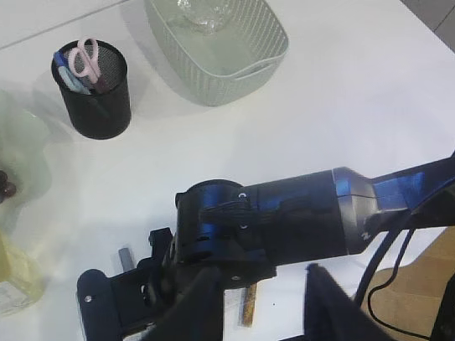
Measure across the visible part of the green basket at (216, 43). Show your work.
True size ≈ 18.6 cm
Edge pixels: (162, 53), (285, 53)
Size in pixels = 285 − 162 = 123 px
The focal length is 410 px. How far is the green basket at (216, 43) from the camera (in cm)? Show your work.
Depth = focal length × true size / size in pixels = 410 × 18.6 / 123 = 62.0 cm
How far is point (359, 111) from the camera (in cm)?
68.9
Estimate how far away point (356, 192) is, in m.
0.28
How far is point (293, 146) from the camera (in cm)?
63.3
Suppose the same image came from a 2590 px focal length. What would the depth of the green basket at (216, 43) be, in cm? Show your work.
Depth = focal length × true size / size in pixels = 2590 × 18.6 / 123 = 391.7 cm
